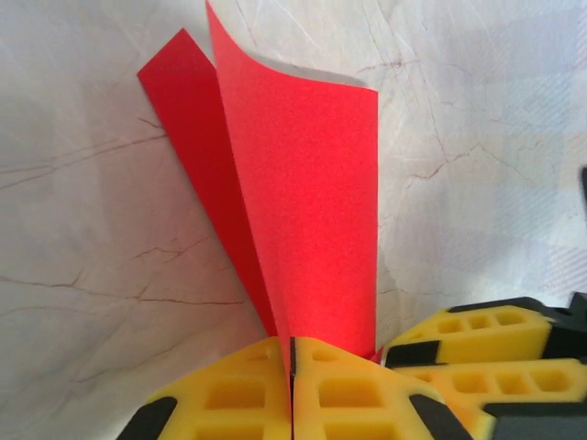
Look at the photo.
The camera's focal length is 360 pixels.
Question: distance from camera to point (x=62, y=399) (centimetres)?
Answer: 7.8 centimetres

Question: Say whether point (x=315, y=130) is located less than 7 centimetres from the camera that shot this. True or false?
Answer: false

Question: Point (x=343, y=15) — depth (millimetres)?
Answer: 115 millimetres

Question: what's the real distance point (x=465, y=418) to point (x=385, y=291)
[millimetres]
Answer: 56 millimetres

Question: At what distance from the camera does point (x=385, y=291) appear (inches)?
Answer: 6.1 inches

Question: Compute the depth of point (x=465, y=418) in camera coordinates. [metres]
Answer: 0.108 metres

